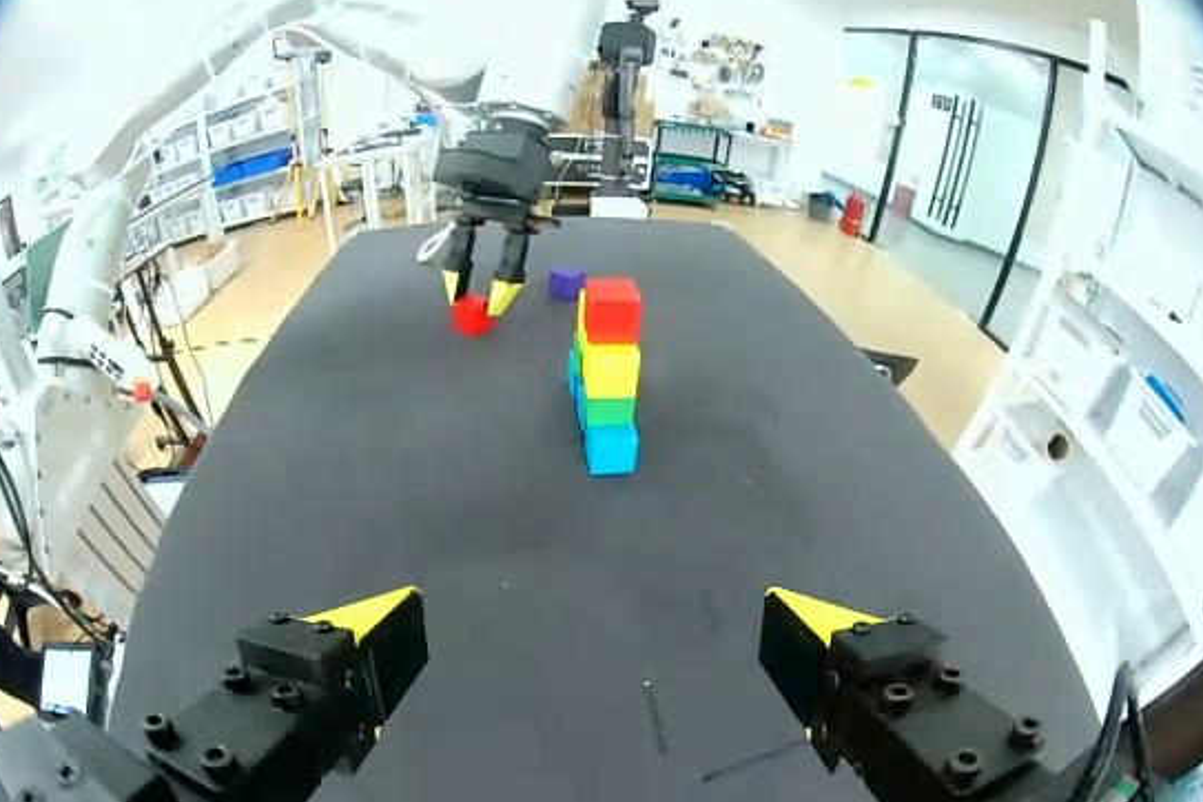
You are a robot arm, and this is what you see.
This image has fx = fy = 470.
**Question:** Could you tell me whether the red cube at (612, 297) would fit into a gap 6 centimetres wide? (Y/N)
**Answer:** Y

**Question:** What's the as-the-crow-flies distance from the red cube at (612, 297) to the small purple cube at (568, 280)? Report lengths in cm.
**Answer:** roughly 25.9 centimetres

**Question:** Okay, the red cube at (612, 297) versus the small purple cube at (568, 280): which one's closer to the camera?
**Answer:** The red cube is closest.

